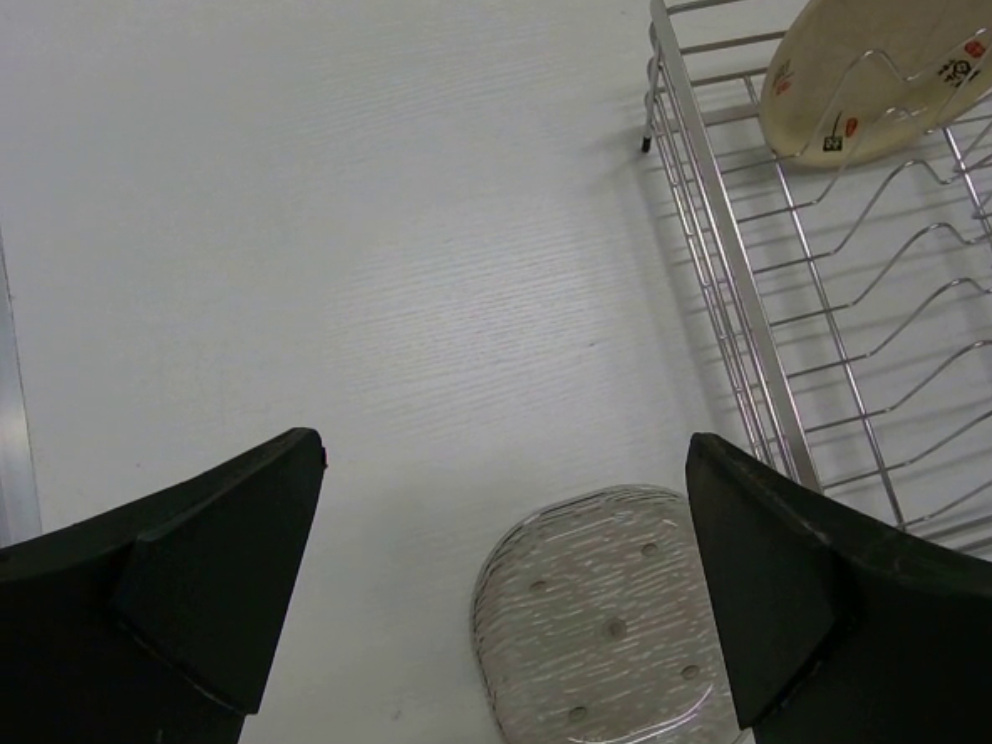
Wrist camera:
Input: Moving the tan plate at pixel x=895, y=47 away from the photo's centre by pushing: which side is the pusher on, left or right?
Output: Left.
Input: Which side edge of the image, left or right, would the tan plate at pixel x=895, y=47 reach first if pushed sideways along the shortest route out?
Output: Right.
